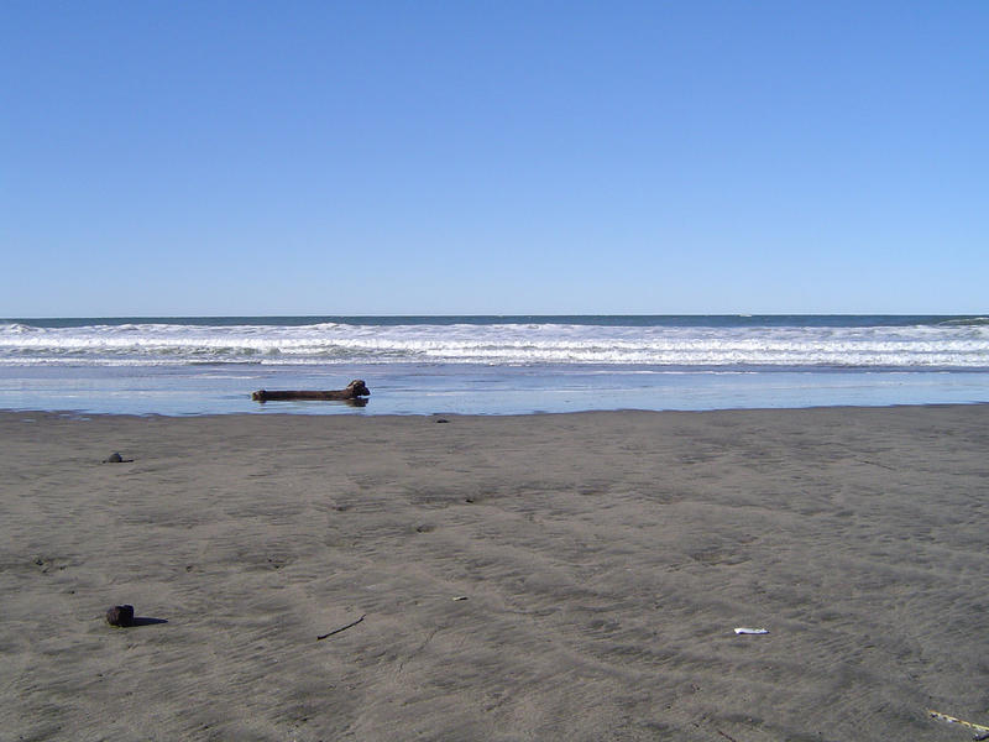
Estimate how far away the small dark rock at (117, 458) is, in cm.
757.2
